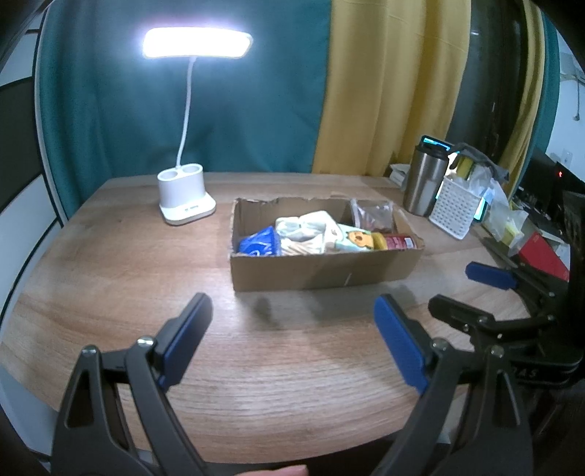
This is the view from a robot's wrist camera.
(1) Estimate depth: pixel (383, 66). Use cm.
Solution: It's about 38.3 cm away.
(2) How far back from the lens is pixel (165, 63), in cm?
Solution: Pixel (165, 63) sits about 32.5 cm away.
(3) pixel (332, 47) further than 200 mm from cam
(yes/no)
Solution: yes
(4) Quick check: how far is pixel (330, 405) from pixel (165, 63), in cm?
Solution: About 65.2 cm.
